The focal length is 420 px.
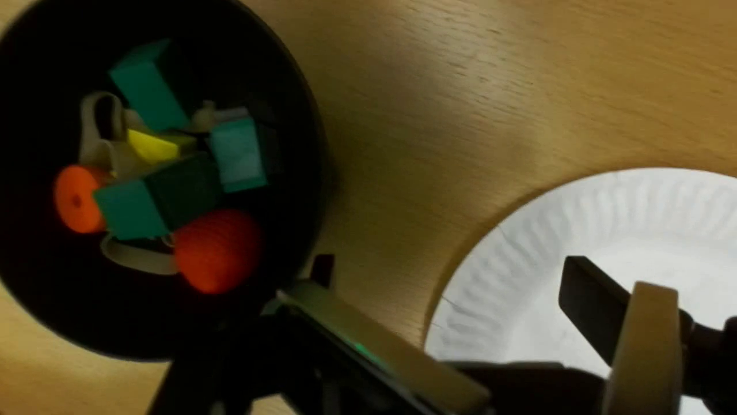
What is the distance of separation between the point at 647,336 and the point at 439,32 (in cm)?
18.2

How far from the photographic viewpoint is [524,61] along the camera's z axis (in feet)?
0.726

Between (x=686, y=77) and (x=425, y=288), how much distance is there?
17.1 centimetres

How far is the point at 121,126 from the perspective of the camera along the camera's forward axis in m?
0.233

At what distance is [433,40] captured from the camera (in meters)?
0.228

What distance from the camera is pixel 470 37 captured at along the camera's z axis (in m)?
0.225

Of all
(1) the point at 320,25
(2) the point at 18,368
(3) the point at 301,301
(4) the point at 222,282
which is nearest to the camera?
(3) the point at 301,301

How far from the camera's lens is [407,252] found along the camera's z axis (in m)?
0.238

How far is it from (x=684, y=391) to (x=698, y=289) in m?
0.177

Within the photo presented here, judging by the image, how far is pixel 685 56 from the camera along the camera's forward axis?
211mm

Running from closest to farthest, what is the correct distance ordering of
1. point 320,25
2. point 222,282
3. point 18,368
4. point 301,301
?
point 301,301, point 222,282, point 320,25, point 18,368

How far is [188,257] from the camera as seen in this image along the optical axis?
20.6cm

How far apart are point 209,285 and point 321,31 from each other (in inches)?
5.82

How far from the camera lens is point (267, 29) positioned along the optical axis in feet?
0.552

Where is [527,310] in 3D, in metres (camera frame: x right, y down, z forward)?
(0.085, 0.055, 0.229)

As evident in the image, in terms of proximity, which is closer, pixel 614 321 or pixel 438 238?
pixel 614 321

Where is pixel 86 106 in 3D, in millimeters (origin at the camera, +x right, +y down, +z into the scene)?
(-152, -55, 226)

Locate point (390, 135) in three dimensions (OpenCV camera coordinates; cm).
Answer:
(1.1, -4.1, 23.4)

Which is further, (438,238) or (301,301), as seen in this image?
(438,238)

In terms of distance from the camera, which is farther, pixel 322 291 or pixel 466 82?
pixel 466 82

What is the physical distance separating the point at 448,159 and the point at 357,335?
0.155m

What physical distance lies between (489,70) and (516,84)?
0.016 meters

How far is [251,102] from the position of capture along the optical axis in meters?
0.237
